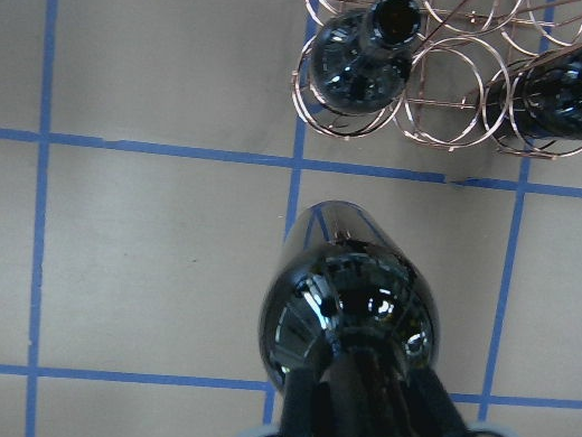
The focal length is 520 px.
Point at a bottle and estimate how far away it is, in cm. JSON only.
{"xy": [379, 67], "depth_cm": 33.4}
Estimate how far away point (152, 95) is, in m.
0.506
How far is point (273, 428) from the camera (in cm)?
12.5
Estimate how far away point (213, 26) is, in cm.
50.1
